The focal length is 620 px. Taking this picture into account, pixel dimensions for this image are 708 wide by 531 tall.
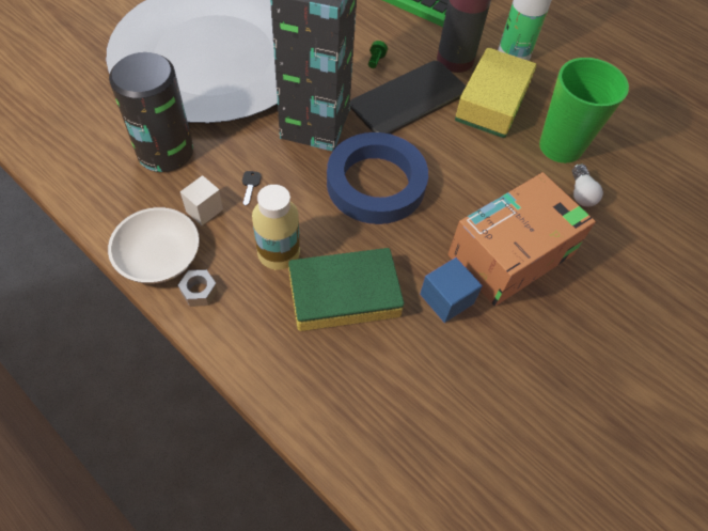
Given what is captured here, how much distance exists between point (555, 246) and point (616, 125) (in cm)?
27.0

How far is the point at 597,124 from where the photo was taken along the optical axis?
2.251ft

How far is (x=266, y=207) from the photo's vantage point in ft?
1.89

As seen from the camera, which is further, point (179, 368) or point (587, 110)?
point (179, 368)

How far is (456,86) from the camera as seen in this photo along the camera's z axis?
797 mm

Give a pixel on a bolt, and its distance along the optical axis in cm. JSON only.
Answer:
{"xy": [377, 52], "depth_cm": 81.0}

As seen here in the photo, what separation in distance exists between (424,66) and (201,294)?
425mm

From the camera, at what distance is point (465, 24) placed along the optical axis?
2.487 feet

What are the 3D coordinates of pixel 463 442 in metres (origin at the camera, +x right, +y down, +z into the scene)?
(0.100, 0.161, 0.569)

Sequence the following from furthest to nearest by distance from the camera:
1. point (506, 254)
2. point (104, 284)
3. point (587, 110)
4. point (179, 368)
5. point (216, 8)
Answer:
point (104, 284) → point (179, 368) → point (216, 8) → point (587, 110) → point (506, 254)

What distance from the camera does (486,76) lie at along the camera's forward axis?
0.76 m

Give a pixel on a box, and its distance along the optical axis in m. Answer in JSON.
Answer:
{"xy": [520, 237], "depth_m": 0.612}

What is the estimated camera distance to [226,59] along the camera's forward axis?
808mm

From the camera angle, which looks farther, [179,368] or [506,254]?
[179,368]

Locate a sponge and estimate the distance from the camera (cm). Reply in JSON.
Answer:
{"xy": [345, 289], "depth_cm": 61.4}

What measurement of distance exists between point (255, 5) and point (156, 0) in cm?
13.6

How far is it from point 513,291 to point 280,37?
0.35 m

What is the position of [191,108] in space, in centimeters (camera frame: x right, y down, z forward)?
(-19.7, -19.0, 74.9)

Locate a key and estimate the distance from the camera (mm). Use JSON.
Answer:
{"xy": [250, 183], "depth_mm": 706}

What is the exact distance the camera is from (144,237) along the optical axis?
0.66m

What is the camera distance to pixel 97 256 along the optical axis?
649mm
